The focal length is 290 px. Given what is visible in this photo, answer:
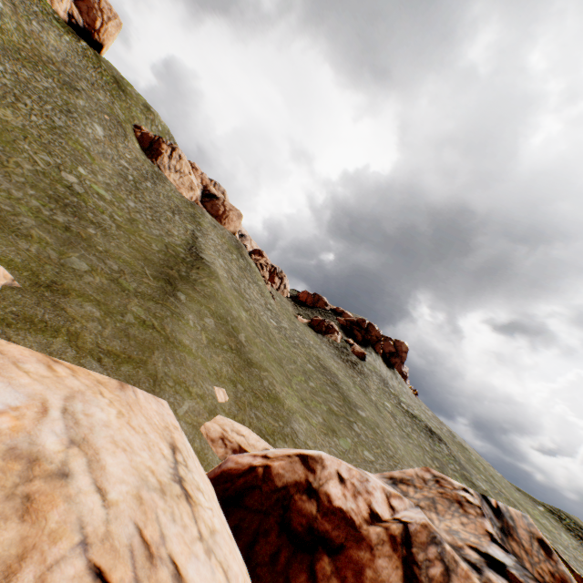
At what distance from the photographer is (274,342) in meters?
30.7

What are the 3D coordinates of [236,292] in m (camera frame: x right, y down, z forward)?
(-6.04, 0.15, 31.95)

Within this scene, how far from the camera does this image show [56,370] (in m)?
3.91

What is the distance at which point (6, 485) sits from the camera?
7.10 ft

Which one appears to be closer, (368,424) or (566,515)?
(368,424)

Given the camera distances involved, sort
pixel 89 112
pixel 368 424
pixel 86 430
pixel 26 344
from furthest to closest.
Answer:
pixel 89 112 > pixel 368 424 > pixel 26 344 > pixel 86 430

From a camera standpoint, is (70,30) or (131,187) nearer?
(131,187)

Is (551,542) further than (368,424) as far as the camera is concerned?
Yes

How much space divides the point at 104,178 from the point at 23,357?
32277 millimetres

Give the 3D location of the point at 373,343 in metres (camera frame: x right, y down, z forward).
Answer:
(17.11, 10.99, 61.19)

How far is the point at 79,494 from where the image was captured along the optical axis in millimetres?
2521

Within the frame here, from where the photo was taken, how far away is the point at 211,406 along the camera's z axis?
14.2 m

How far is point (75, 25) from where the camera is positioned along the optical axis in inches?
2215

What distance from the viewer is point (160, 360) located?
13.7 metres

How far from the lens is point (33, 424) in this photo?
2834 mm

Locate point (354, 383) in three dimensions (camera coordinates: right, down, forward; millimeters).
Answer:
(8647, 12628, 39812)

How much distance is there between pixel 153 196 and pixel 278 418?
32.8 m

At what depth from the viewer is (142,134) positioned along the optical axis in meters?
52.4

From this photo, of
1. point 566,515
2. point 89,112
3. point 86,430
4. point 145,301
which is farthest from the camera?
point 566,515

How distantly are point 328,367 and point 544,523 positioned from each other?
41739 mm

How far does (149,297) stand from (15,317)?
766cm

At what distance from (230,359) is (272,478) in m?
12.8

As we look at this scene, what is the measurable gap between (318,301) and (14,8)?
214 ft
